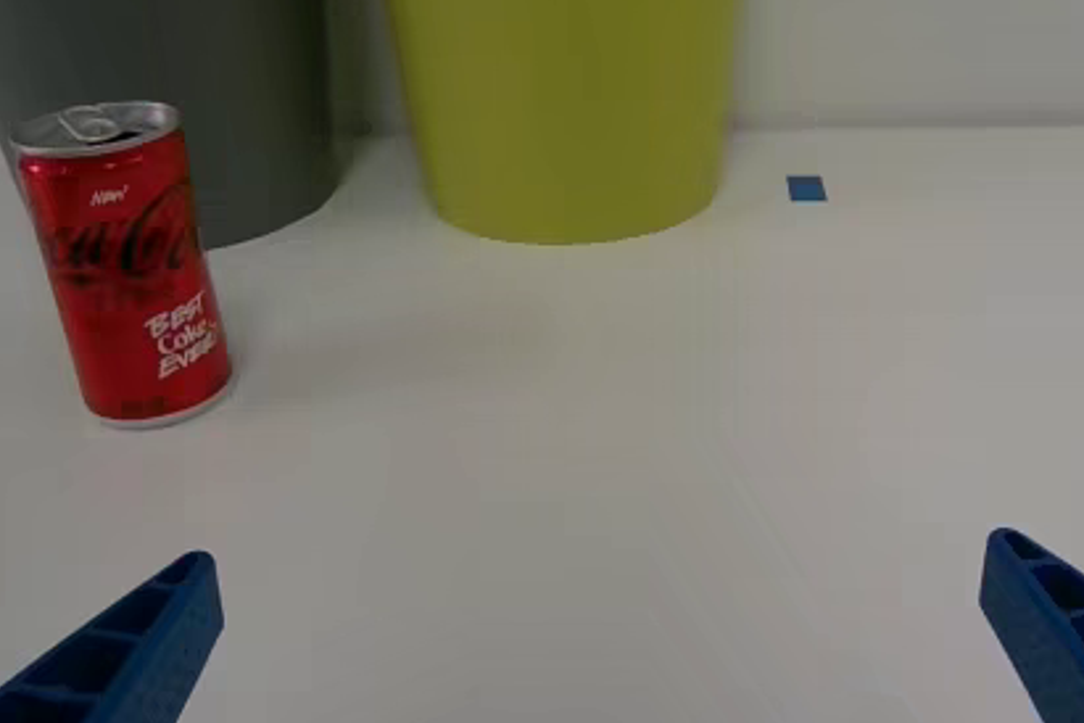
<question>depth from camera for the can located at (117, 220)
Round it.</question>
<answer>It's roughly 13 in from the lens.</answer>
